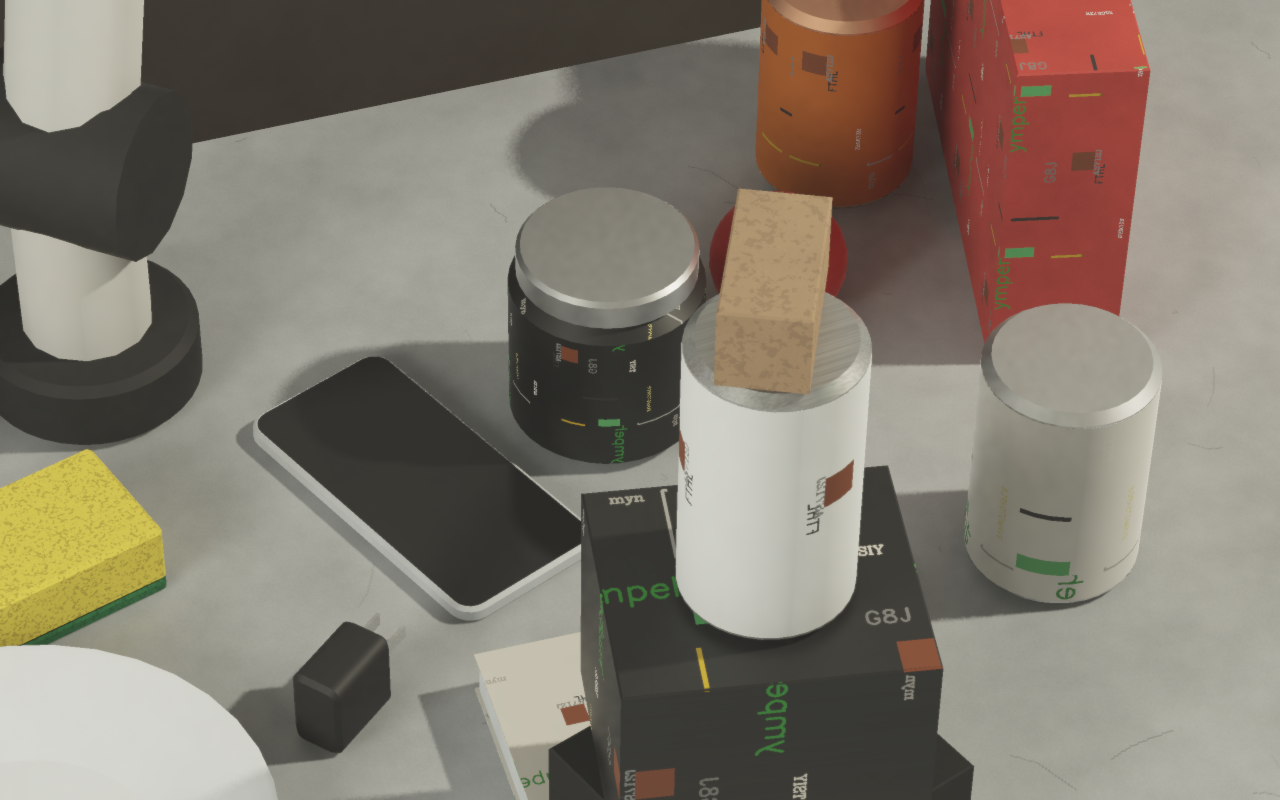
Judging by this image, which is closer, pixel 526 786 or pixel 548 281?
pixel 526 786

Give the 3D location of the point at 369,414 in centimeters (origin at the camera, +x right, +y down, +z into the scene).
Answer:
(-11.8, 0.6, 176.1)

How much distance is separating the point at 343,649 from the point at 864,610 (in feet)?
0.821

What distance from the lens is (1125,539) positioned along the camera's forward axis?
1.679 m

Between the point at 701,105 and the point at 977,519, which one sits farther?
the point at 701,105

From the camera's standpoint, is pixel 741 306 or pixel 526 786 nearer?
pixel 741 306

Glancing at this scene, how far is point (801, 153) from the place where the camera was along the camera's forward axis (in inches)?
73.07

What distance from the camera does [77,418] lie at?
174.0cm

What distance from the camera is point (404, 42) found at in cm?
231.3

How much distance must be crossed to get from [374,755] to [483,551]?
11.6 cm

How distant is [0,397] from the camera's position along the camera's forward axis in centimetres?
175.4

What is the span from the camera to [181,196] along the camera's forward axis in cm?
172.5

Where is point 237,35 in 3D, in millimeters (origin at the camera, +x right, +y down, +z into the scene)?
(-227, -205, 2269)

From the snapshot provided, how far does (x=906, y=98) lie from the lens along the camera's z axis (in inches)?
72.77

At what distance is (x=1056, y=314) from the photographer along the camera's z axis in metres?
1.662

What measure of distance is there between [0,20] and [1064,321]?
78.0cm

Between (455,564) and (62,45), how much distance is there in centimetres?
27.1
